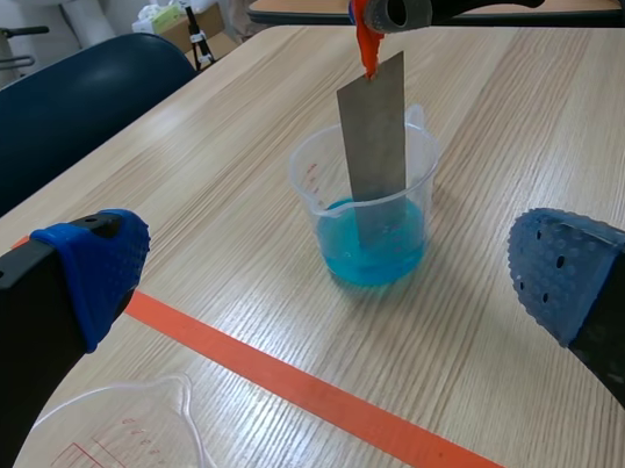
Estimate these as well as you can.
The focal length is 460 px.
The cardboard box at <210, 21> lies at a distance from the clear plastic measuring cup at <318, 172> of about 87.0 in.
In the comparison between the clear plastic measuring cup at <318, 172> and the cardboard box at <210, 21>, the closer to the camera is the clear plastic measuring cup.
